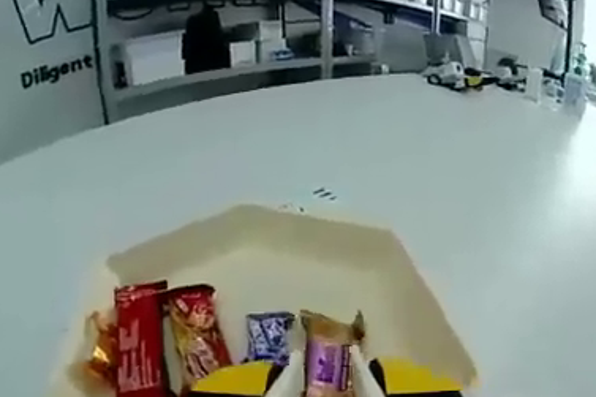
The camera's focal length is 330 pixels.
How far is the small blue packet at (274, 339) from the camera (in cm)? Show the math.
Real span ≈ 2.1 cm
Edges: (248, 339), (290, 339)
Span in the image = 290 - 248 = 42 px
Depth = focal length · real span / span in the image = 330 · 2.1 / 42 = 16.5 cm
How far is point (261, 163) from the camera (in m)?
0.391
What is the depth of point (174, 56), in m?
1.655
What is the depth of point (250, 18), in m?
2.244
